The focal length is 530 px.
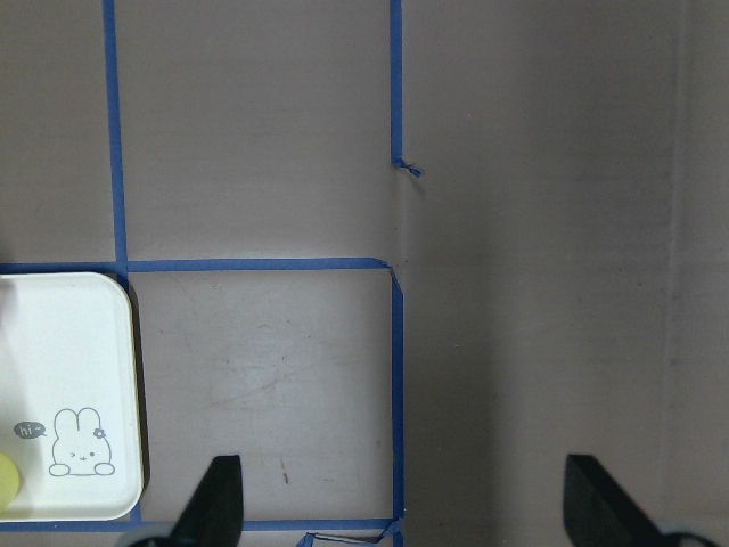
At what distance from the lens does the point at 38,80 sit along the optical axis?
1.447 feet

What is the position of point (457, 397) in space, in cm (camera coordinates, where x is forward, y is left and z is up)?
(47.0, -7.8, -11.1)

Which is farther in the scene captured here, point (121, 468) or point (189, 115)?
point (121, 468)

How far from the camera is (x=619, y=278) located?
461 millimetres

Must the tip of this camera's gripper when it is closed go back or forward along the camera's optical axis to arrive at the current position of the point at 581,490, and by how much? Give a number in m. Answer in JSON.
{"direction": "back", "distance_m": 0.025}

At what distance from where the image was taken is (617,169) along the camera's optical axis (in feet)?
1.482

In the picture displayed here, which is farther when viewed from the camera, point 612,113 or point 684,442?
point 684,442

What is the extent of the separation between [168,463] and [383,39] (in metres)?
0.416

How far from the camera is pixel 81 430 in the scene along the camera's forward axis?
47.0 centimetres

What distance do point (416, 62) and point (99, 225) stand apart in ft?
0.996

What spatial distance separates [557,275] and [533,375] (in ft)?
0.300

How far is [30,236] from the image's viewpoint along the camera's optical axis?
45.4 cm

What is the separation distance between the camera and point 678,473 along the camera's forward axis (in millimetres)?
480

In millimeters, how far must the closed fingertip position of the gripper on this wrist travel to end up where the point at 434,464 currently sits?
339

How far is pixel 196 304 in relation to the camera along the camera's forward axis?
18.13 inches

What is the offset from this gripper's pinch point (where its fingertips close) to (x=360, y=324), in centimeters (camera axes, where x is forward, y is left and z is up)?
(30.3, 2.0, 1.3)

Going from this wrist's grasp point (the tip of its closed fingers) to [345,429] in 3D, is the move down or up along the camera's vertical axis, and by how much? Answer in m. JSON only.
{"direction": "down", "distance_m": 0.081}

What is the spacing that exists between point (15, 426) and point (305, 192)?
335 mm

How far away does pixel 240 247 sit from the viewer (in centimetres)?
45.6

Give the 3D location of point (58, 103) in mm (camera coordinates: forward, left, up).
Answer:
(443, 262, 143)

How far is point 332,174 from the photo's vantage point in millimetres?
450

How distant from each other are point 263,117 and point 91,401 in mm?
292

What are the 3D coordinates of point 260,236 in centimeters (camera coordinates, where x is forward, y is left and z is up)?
(45.5, 9.4, 3.1)

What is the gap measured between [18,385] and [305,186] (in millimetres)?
310
